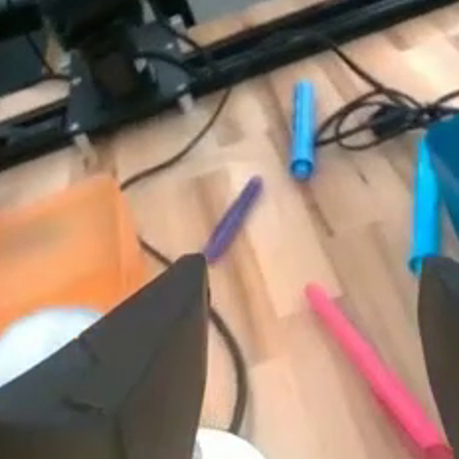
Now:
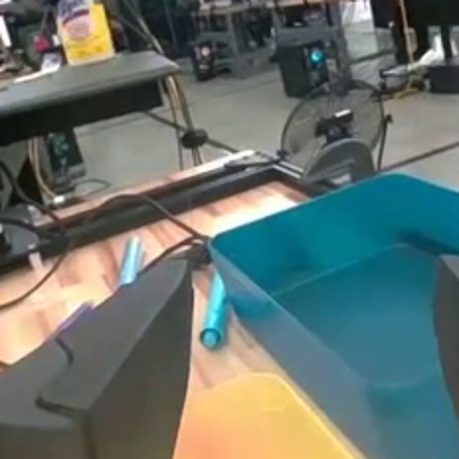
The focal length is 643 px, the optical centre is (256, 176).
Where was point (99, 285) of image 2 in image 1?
[265, 148]
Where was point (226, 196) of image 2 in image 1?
[413, 17]
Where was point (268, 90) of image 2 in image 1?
out of view
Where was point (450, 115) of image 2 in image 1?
out of view
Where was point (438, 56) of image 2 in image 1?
out of view
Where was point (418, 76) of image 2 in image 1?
out of view
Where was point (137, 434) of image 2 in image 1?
on the gripper
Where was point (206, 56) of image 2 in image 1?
out of view
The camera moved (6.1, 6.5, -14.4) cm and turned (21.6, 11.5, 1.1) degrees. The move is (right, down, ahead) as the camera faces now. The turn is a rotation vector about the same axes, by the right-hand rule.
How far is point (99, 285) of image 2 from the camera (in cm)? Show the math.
Same point in image 1: (265, 148)
Lens distortion: small
Without the rotation = (265, 148) rotated by (-21.6, -11.5, -1.1) degrees = (132, 403)
Shift in y = 403 − 285 = 118 px
Pixels from centre = 403 − 176 = 227 px
Depth = (focal length × move down − pixels from centre × move ahead) / shift = (643 × 6.5 − 227 × (-14.4)) / 118 = (4179.5 − (-3268.8)) / 118 = 7448.3 / 118 = 63.1 cm
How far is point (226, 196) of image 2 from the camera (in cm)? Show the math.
Same point in image 1: (413, 17)
Lens distortion: small
Without the rotation = (413, 17) rotated by (-21.6, -11.5, -1.1) degrees = (277, 263)
Shift in y = 263 − 196 = 67 px
Pixels from centre = 263 − 176 = 87 px
Depth = (focal length × move down − pixels from centre × move ahead) / shift = (643 × 6.5 − 87 × (-14.4)) / 67 = (4179.5 − (-1252.8)) / 67 = 5432.3 / 67 = 81.1 cm
